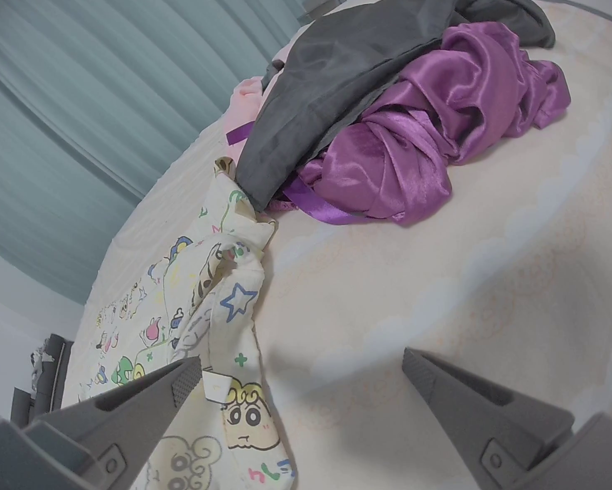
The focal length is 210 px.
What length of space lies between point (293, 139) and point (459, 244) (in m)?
0.118

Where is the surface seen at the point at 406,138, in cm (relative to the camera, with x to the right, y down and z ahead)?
(5.4, -5.8, 10.4)

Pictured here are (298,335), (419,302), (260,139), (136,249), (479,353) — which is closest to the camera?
(479,353)

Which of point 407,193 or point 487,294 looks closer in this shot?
point 487,294

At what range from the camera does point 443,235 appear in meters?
0.097

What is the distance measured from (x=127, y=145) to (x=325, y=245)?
5.162 feet

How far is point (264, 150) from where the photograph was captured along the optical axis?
142mm

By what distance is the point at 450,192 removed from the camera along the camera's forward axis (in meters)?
0.101

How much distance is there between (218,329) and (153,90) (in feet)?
4.895

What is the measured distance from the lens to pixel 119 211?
48.73 inches

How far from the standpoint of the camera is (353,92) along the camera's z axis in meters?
0.125

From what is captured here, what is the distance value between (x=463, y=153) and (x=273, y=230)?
5.47 inches

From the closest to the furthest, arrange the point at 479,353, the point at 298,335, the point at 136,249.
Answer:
the point at 479,353
the point at 298,335
the point at 136,249

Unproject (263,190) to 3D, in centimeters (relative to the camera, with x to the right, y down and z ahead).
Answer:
(-3.0, -3.9, 15.1)

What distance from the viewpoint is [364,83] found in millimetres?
122

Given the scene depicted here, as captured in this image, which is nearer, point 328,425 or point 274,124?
point 328,425

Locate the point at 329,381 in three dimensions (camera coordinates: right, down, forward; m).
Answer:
(0.011, 0.063, 0.089)

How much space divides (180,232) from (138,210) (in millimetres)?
828

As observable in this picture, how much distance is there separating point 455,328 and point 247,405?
0.109 metres

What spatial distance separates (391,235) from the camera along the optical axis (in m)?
0.113

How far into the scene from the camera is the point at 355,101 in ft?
0.422

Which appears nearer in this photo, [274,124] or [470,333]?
[470,333]

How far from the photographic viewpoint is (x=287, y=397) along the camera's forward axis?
94 mm
